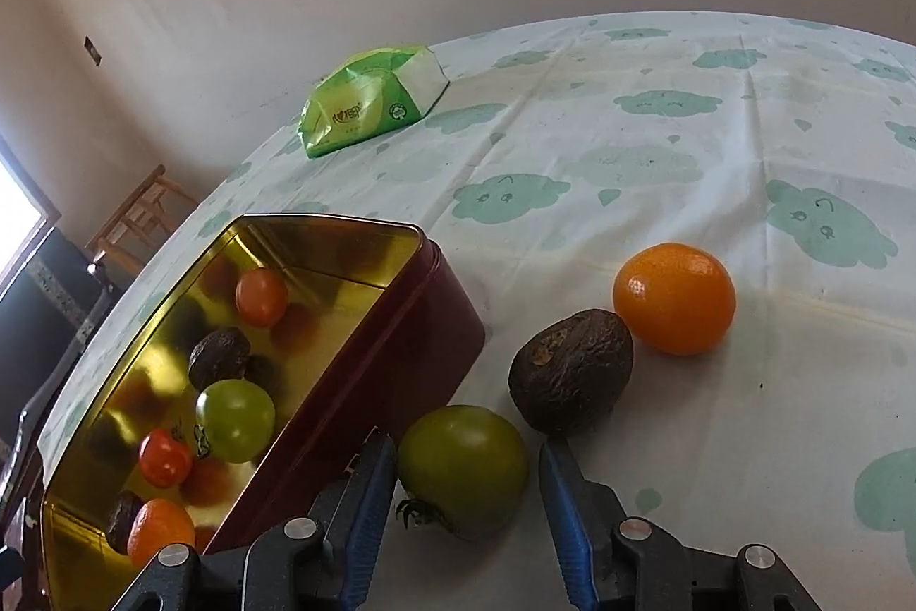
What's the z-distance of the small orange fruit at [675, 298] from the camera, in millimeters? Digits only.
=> 116
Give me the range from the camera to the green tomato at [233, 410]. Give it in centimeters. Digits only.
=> 15.6
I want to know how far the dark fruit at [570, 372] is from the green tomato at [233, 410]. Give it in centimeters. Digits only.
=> 13.1
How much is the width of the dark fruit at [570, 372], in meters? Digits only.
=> 0.038
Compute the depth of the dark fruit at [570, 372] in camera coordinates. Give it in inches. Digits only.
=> 4.5
